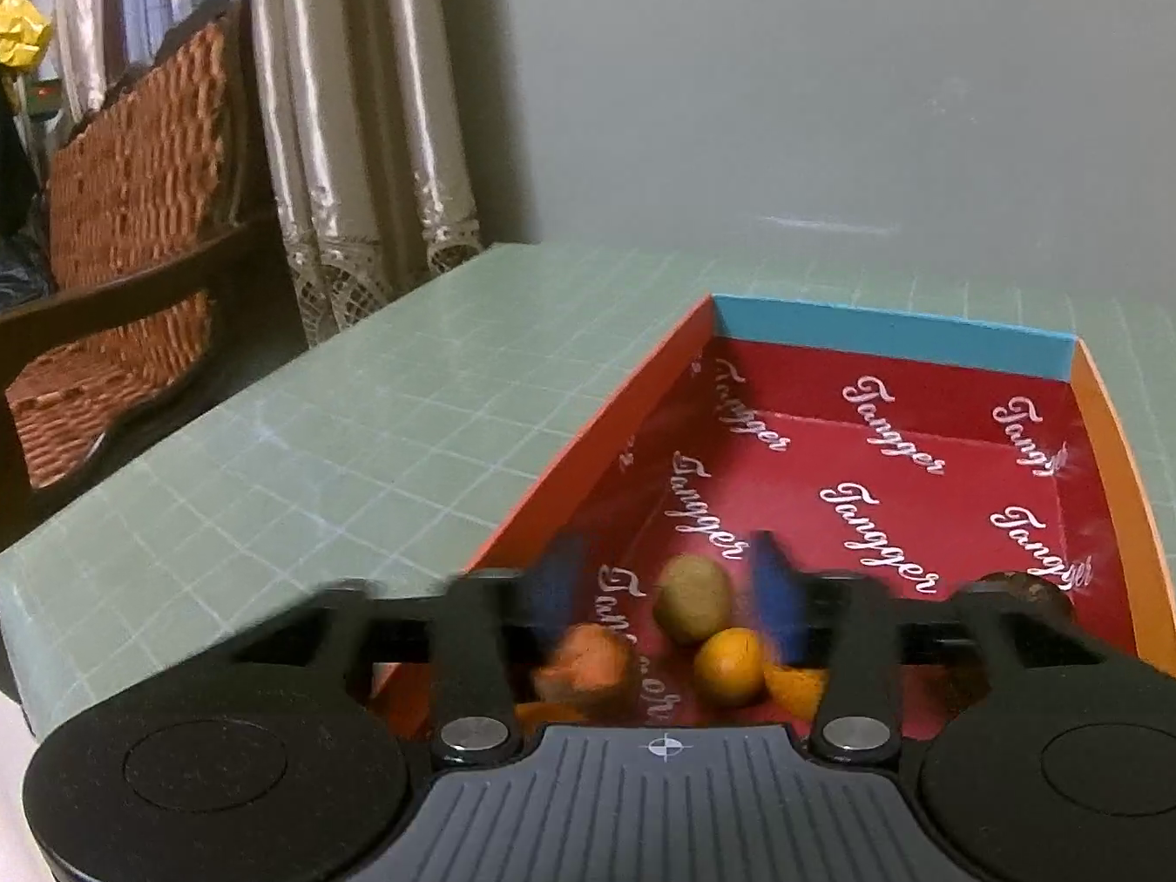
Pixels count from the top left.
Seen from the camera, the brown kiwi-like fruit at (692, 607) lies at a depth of seventeen centimetres.
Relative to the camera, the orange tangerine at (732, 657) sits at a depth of sixteen centimetres.
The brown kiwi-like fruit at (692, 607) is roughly two centimetres across.
